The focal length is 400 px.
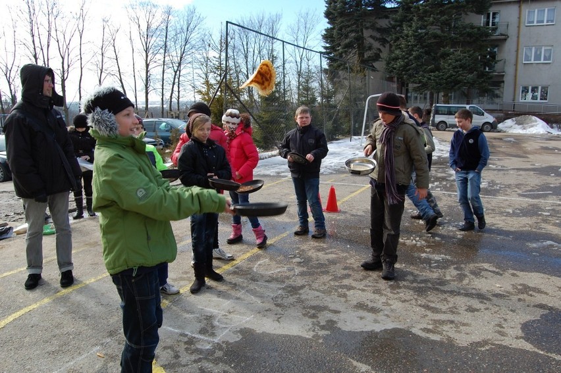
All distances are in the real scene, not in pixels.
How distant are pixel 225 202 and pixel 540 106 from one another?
41.1 m

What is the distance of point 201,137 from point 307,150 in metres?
1.93

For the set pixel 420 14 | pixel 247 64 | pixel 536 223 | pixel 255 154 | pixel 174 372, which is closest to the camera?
pixel 174 372

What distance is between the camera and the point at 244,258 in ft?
16.7

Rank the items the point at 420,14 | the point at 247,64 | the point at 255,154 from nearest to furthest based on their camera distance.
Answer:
1. the point at 255,154
2. the point at 247,64
3. the point at 420,14

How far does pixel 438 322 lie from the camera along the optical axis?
11.3 ft

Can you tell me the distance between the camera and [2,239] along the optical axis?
19.9 ft

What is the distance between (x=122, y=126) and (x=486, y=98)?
41037 millimetres

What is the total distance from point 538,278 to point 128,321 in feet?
13.7

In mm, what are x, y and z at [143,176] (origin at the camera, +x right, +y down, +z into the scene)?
(-768, -55, 2260)

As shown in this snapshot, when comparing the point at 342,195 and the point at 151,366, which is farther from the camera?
the point at 342,195

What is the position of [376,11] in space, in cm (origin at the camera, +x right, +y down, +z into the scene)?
(950, -1736, 4003)

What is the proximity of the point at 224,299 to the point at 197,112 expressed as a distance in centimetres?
253

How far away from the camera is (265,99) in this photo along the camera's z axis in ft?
45.2

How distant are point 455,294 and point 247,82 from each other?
8501mm

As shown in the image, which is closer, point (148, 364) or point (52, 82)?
point (148, 364)

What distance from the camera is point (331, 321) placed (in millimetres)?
3484

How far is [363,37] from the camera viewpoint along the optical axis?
4028cm

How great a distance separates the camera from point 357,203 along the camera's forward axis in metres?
7.95

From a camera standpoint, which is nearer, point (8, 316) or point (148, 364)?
point (148, 364)

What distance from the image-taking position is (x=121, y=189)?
7.14ft

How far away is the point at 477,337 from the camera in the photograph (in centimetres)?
321

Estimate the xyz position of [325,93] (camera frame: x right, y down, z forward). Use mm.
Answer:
(1960, -4034, 17547)
